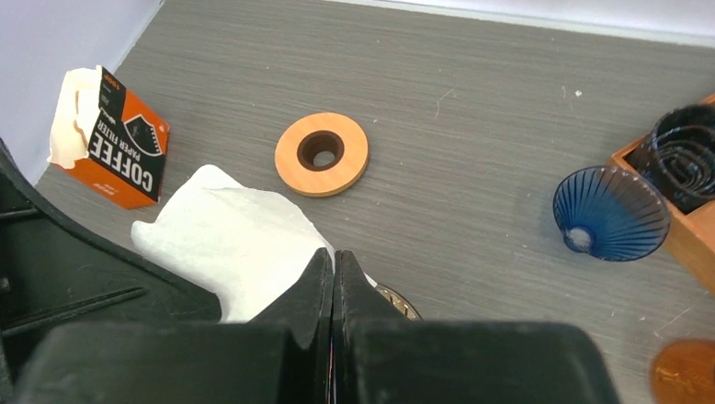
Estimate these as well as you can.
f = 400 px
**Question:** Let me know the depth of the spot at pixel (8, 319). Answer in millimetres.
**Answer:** 127 mm or so.

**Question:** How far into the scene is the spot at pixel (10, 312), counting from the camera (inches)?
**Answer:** I'd estimate 5.1 in.

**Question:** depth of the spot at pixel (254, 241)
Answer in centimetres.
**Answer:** Estimated at 15.5 cm.

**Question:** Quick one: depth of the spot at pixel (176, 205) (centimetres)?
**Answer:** I'd say 15.2 cm.

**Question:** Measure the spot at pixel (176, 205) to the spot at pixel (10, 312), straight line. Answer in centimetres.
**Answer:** That's roughly 6.5 cm.

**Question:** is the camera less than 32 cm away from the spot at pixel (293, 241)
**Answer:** Yes.

